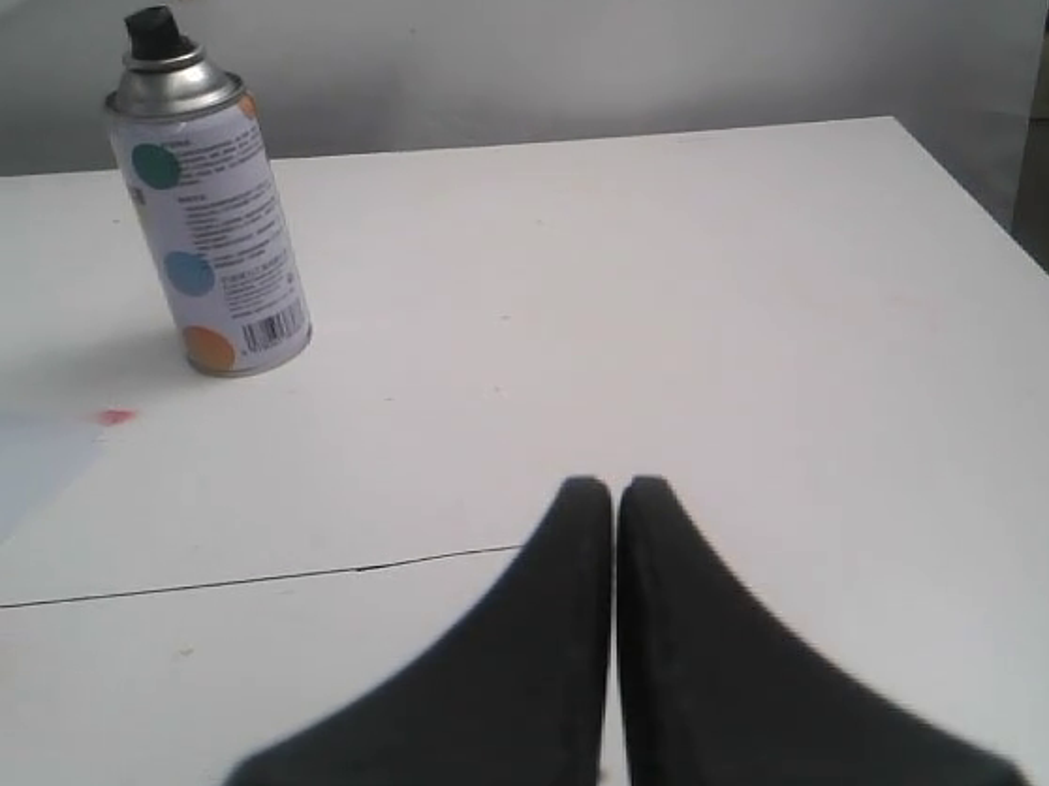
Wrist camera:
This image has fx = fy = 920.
longest side of the spray can: 170 millimeters
